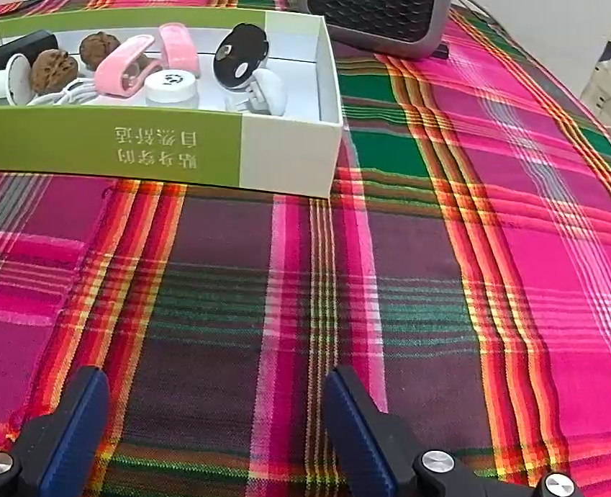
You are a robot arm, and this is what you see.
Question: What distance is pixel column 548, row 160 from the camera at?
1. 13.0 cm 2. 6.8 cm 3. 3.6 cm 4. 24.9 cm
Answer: 4

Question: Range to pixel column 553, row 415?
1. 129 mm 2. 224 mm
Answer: 1

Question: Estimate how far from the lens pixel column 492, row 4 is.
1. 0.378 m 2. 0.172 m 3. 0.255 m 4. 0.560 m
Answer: 4

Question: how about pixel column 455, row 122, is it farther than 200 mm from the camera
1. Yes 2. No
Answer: 1

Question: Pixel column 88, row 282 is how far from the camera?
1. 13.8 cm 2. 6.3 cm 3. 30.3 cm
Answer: 1

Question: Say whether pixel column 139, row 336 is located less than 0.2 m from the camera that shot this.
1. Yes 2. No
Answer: 1

